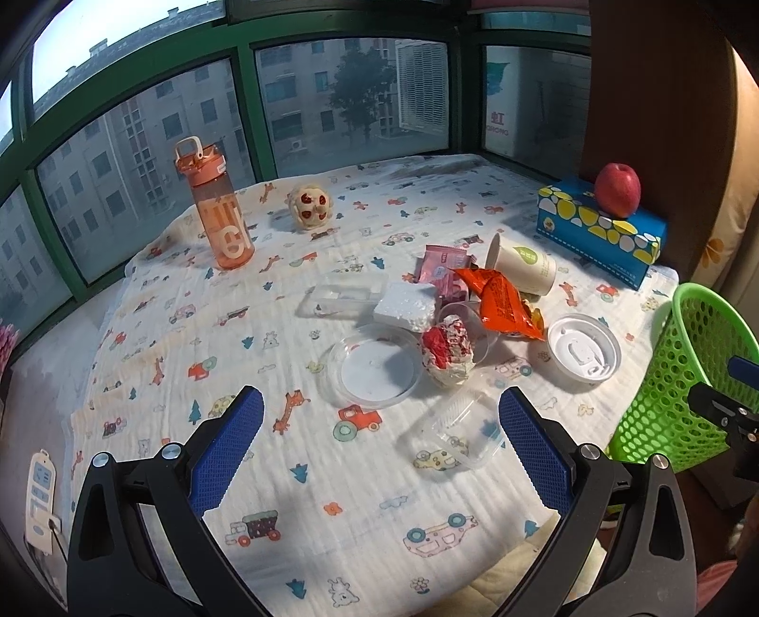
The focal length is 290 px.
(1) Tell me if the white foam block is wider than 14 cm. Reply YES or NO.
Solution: NO
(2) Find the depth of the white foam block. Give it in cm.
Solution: 31 cm
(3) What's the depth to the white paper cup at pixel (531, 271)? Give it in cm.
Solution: 31 cm
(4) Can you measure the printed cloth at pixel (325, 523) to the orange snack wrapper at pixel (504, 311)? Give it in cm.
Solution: 24 cm
